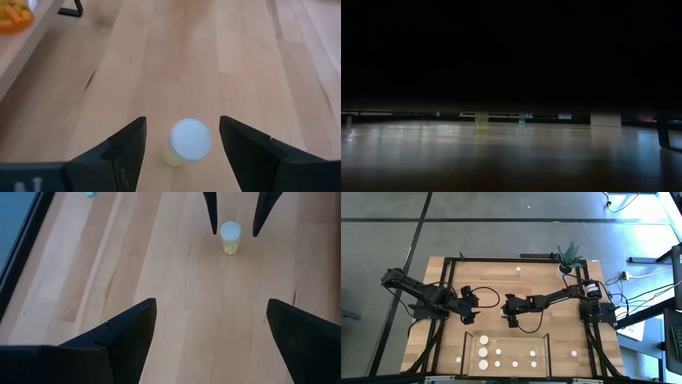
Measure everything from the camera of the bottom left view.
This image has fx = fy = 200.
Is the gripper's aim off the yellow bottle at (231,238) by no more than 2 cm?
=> No
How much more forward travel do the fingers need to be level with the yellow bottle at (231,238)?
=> 157 mm
